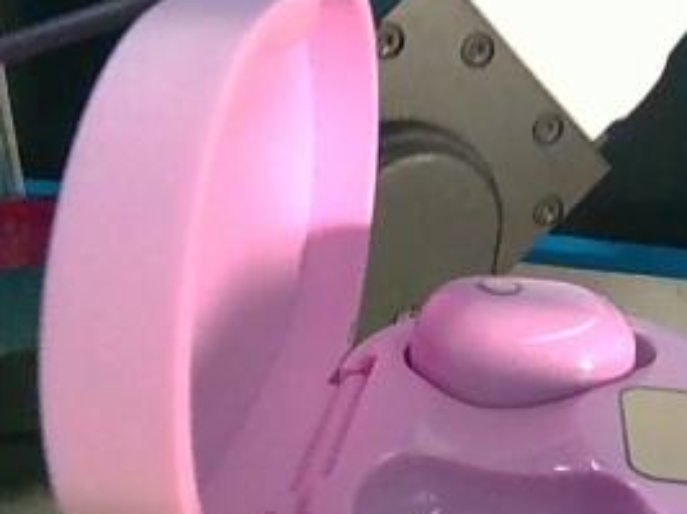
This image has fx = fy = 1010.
Looking through the camera, pixel x=423, y=366 is about 0.09 meters away.
Depth-wise, of pixel x=24, y=109 and pixel x=281, y=242, the nearer is pixel x=281, y=242.
From the lens, pixel x=153, y=186 is about 0.06 meters away.
Out of pixel x=425, y=361 and pixel x=546, y=83, the one further from the camera is pixel x=546, y=83.
In camera coordinates, pixel x=544, y=19 has a depth of 0.18 meters.
